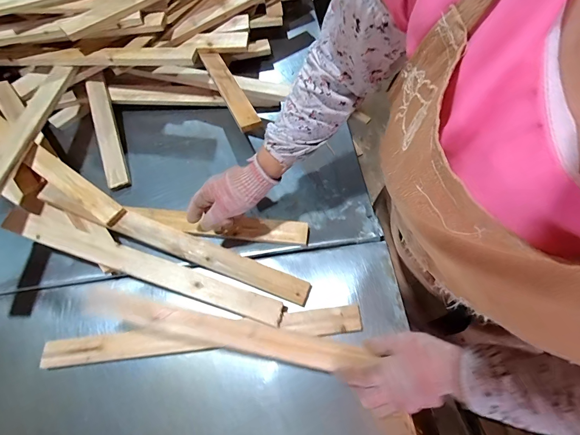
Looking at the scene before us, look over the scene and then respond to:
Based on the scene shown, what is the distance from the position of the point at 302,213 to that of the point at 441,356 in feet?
1.039

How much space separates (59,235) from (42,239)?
0.032 metres

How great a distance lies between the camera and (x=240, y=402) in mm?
470

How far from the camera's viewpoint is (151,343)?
0.492 m

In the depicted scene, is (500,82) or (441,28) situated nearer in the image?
(500,82)

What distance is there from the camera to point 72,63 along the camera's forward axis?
649 millimetres

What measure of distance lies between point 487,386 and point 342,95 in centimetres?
37.9

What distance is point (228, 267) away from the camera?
521mm

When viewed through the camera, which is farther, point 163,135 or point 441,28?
point 163,135

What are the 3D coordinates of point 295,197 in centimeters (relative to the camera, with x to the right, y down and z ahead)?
(1.1, -3.9, 60.9)

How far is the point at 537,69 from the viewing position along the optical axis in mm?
147

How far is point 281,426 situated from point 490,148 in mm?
446

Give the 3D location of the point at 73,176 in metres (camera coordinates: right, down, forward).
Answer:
(-0.367, -0.070, 0.535)

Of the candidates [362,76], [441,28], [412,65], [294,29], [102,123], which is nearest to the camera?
[441,28]

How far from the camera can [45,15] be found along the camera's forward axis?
0.623 metres

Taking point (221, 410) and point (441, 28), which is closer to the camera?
point (441, 28)

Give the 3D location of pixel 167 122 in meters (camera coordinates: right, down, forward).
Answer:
(-0.275, -0.213, 0.707)

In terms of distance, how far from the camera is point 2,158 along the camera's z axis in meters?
0.516

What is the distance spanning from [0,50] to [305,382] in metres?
0.872

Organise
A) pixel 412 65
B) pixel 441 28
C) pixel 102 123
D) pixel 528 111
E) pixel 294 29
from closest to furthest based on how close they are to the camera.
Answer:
pixel 528 111 → pixel 441 28 → pixel 412 65 → pixel 102 123 → pixel 294 29

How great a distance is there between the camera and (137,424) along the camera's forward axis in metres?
0.460

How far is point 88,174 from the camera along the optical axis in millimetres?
638

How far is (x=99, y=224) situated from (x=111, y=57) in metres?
0.346
